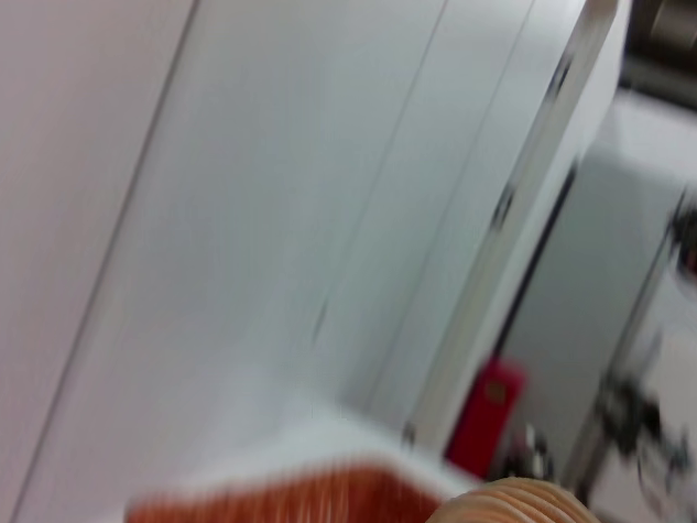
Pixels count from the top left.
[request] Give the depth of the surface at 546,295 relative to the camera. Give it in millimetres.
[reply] 2198 mm
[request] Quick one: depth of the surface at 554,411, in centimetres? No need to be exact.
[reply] 221 cm
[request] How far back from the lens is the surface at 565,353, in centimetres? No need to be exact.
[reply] 218 cm
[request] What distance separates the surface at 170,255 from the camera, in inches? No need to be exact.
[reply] 17 in
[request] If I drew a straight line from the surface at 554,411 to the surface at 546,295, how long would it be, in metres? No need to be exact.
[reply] 0.38 m
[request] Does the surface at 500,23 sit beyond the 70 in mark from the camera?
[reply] no
